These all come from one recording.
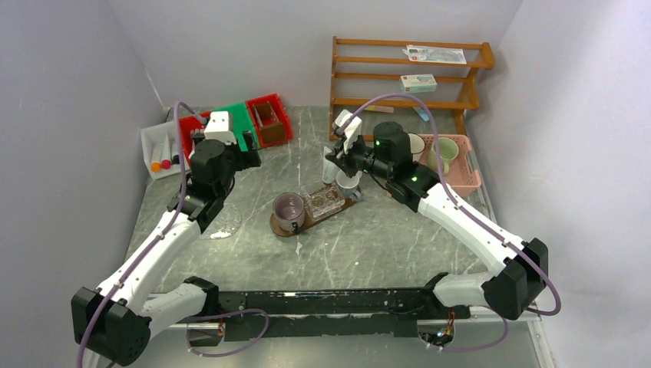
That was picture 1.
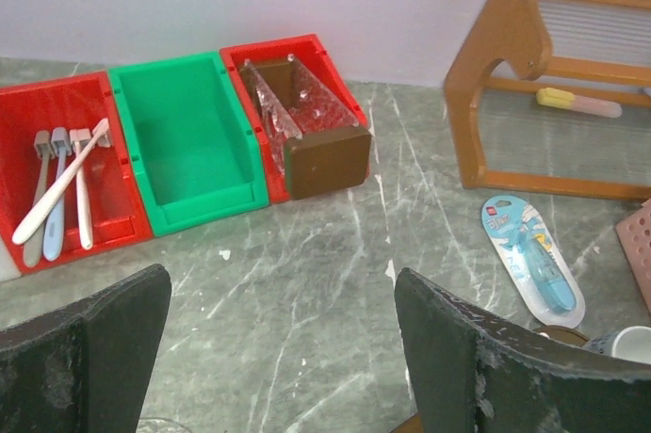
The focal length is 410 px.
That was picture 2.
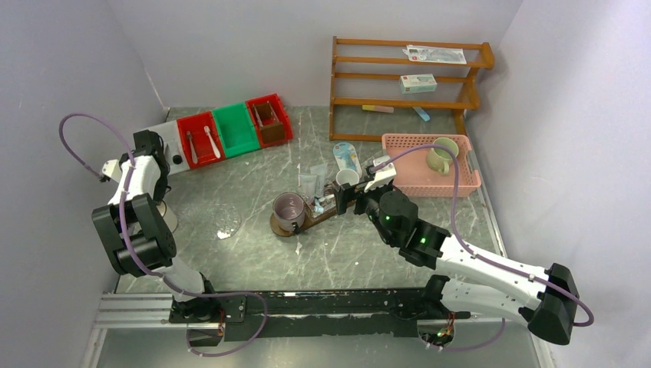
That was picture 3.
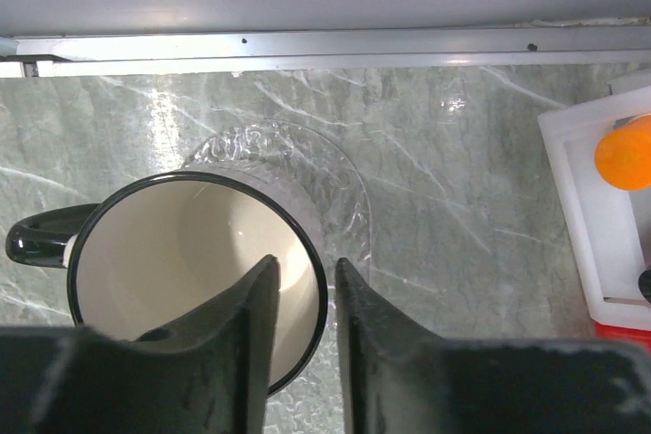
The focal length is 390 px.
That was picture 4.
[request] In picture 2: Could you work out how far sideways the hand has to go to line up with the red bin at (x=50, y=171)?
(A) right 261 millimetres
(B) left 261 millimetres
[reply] B
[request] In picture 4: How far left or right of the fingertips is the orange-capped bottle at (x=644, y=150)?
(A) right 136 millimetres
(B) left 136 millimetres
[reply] A
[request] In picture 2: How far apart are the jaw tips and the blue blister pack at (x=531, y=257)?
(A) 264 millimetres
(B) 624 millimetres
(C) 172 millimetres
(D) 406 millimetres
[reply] D
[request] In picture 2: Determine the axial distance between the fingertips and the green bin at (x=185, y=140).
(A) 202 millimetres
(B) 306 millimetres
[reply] B
